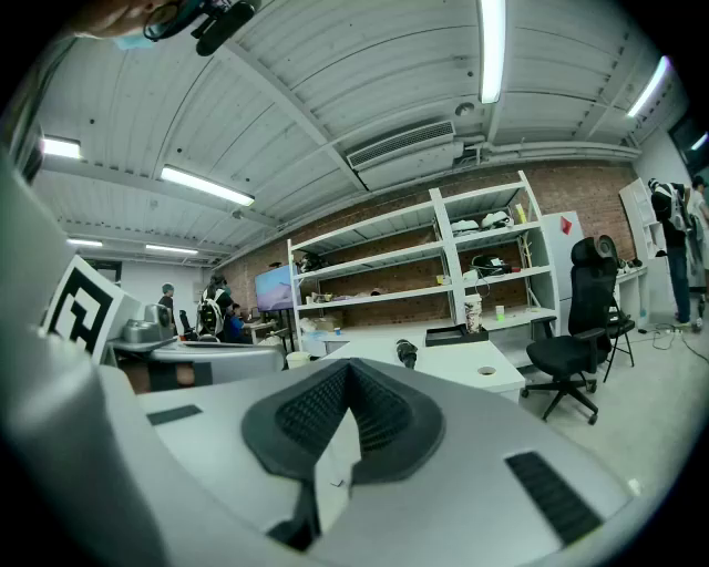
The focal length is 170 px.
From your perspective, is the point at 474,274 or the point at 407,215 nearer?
the point at 474,274

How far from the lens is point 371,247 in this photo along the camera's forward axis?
7.951 feet

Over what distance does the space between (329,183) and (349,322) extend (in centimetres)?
223.9

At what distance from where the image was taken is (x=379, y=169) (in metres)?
1.871

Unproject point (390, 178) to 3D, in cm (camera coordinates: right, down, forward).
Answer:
(51.9, -135.8, 205.5)

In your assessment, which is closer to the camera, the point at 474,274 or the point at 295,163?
the point at 474,274

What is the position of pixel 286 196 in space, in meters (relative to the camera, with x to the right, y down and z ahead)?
(-1.130, -1.401, 2.588)

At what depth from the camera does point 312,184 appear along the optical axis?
7.921 feet

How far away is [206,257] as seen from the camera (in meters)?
4.028

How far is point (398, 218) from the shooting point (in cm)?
180.3

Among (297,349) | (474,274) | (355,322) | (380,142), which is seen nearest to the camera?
(474,274)

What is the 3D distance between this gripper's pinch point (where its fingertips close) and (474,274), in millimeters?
1697

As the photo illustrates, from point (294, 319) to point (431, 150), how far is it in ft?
10.800

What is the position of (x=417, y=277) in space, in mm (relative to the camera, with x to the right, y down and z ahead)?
(862, -12, 2141)

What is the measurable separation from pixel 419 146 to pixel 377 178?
67.4cm

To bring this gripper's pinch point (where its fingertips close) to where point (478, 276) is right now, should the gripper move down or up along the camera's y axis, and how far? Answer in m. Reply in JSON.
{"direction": "up", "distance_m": 0.072}

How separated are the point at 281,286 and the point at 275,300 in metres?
0.303

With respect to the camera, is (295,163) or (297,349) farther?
(297,349)

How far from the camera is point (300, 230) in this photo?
3074 millimetres

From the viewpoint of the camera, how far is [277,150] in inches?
63.07

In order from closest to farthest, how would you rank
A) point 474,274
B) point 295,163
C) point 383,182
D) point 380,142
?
point 474,274, point 380,142, point 295,163, point 383,182

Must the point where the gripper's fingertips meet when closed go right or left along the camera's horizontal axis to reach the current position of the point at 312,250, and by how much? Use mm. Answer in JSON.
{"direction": "left", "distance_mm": 604}

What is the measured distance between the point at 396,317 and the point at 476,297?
63.71 inches

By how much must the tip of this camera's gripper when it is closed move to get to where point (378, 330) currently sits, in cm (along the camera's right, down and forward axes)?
(32.7, 59.4, 189.1)

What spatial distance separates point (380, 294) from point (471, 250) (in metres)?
1.307

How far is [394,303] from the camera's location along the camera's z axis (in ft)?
7.384

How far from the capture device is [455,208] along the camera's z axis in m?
1.614
